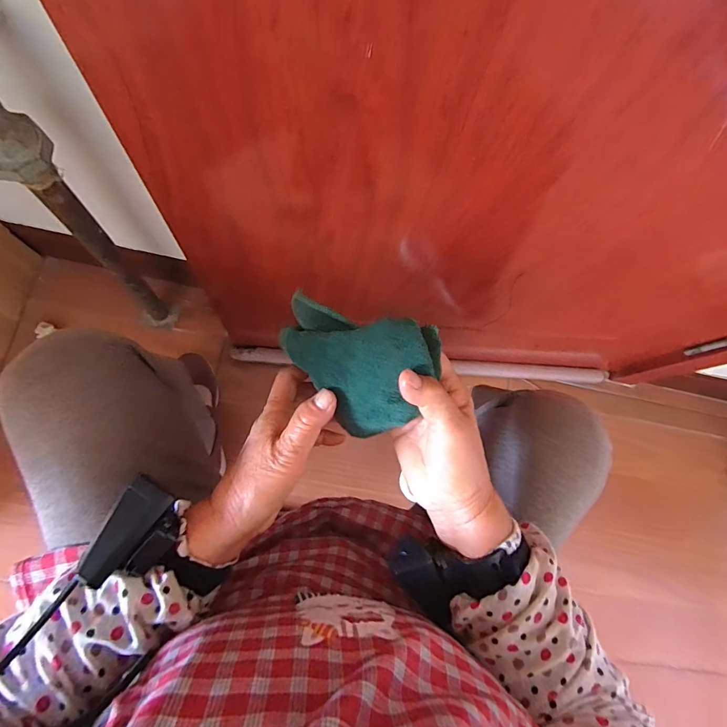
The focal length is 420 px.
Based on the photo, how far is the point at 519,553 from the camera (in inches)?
12.17

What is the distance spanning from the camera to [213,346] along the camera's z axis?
0.813 metres

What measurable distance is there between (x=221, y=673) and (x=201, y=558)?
3.70 inches

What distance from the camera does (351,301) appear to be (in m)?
0.540

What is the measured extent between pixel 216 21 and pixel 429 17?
10.1 cm

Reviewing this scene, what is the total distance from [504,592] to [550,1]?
1.138 feet

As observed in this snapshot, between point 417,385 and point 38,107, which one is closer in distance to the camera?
point 417,385

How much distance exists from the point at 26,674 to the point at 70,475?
0.470 ft

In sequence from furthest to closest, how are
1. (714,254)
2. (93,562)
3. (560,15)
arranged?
1. (714,254)
2. (93,562)
3. (560,15)

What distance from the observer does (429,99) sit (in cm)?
24.2

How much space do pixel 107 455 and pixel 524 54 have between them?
1.358 feet

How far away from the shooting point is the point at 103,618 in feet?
0.898

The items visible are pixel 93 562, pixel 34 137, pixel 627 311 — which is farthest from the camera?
pixel 627 311

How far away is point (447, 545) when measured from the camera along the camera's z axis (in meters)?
0.330

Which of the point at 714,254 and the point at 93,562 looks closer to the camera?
the point at 93,562

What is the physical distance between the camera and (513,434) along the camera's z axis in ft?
1.385

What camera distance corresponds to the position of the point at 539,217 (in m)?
0.355

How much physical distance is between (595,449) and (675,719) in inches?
47.05

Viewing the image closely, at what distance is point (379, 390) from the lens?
0.305 meters

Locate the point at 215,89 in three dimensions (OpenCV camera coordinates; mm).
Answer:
(-83, -154, 235)

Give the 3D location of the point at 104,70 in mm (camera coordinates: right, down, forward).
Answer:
(-138, -157, 224)

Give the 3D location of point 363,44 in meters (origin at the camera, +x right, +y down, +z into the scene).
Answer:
(0.000, -0.161, 0.212)
